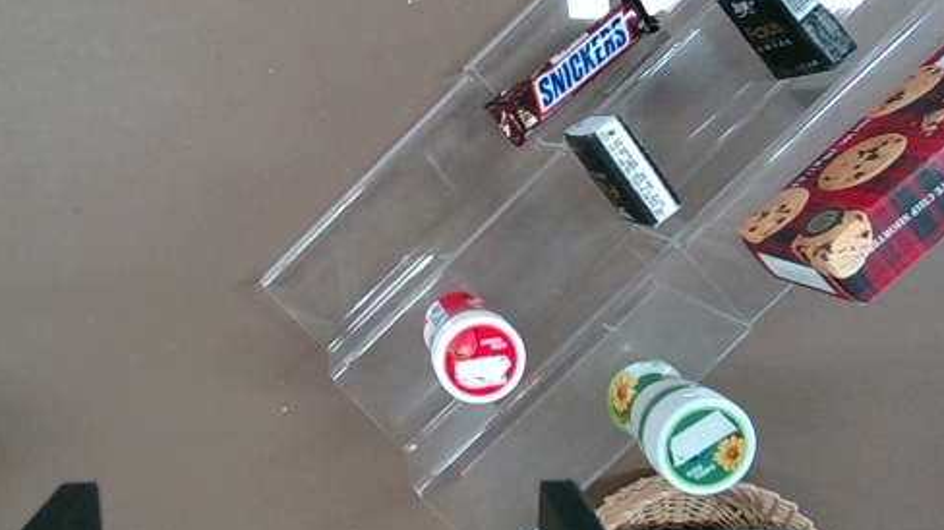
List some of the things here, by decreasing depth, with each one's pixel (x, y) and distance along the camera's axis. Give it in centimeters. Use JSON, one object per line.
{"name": "small black box", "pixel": [608, 149], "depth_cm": 45.1}
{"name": "white cup with red lid", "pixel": [478, 356], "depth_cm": 40.2}
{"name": "white and green container", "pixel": [691, 434], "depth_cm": 39.1}

